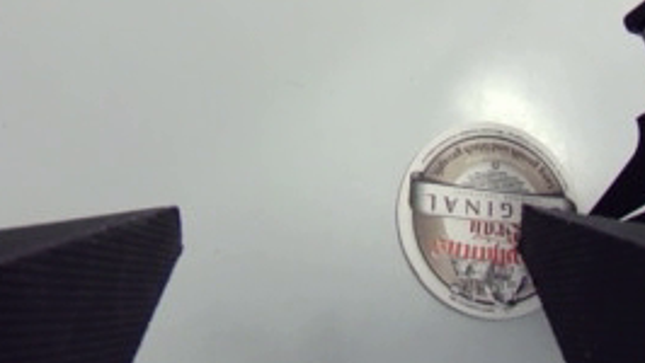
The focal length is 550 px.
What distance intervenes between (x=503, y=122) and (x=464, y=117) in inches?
0.88

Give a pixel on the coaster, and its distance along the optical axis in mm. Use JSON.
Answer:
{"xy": [491, 216], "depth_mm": 266}

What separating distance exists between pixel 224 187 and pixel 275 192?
0.078ft

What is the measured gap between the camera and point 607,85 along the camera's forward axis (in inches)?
11.80

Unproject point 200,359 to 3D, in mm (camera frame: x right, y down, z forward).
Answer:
(-53, 79, 229)

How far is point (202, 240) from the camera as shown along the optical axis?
9.63 inches

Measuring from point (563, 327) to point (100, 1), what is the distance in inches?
10.70

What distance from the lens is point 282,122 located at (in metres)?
0.266

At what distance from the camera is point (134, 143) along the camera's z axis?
25.3 centimetres

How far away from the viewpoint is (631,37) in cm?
31.5

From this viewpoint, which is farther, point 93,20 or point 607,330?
point 93,20

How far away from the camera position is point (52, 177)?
0.793ft

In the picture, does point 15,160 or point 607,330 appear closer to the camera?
point 607,330

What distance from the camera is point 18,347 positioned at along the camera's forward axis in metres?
0.063

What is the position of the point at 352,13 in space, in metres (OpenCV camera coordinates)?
(0.016, -0.091, 0.290)

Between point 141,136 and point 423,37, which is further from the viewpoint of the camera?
point 423,37

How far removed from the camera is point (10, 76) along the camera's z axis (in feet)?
0.828

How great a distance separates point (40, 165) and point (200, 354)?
4.56 inches
